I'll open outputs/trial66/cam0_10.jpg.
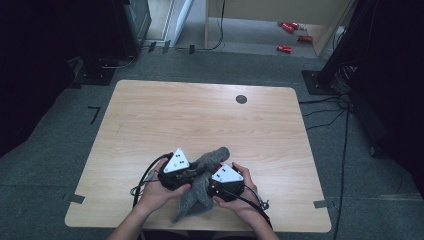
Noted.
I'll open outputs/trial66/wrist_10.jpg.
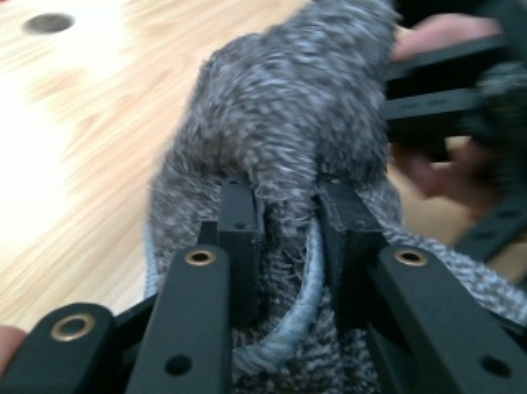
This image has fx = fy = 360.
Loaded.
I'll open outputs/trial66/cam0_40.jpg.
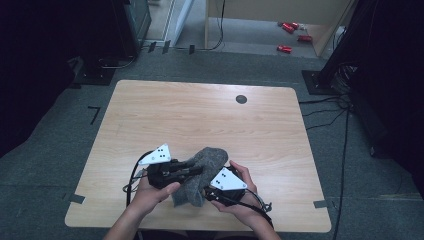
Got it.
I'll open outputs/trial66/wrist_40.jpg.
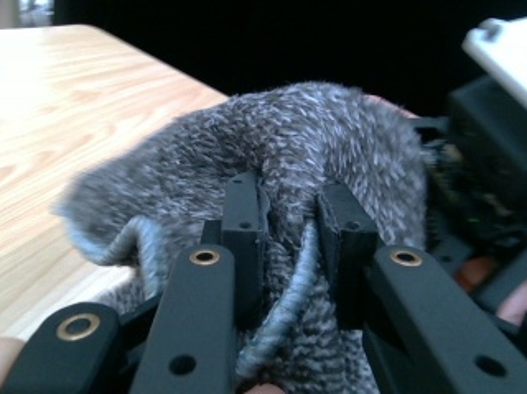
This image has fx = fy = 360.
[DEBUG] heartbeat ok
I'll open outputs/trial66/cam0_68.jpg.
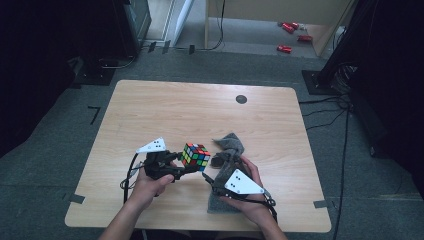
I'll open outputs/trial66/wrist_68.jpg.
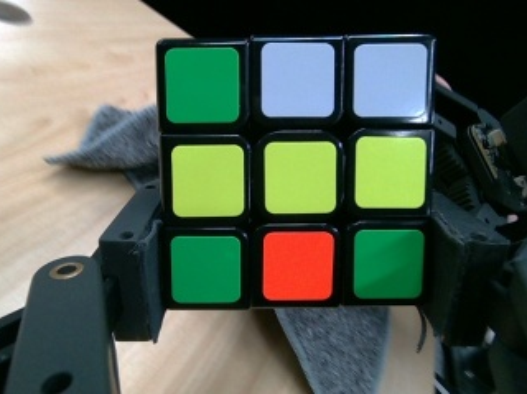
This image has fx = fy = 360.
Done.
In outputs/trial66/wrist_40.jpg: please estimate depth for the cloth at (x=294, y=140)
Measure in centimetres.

10.2

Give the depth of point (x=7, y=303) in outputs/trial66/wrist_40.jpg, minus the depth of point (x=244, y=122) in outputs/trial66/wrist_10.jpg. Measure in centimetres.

9.8

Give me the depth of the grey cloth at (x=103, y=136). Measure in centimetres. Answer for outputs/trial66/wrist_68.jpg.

24.1

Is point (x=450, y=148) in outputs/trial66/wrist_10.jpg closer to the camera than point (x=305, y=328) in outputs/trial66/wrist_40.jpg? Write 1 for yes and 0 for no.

0

